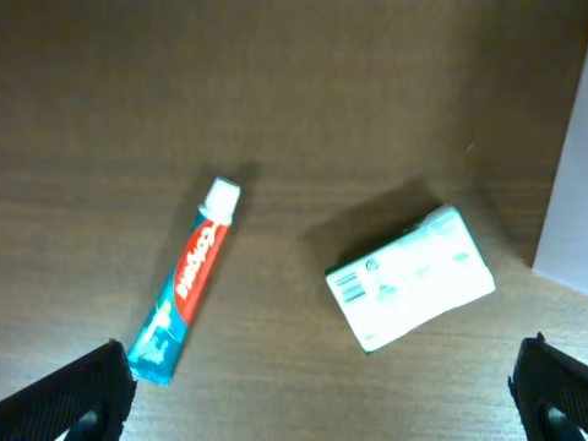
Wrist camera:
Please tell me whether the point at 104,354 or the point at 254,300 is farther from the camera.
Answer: point at 254,300
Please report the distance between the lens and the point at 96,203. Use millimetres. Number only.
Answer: 276
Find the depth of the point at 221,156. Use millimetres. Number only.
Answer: 263
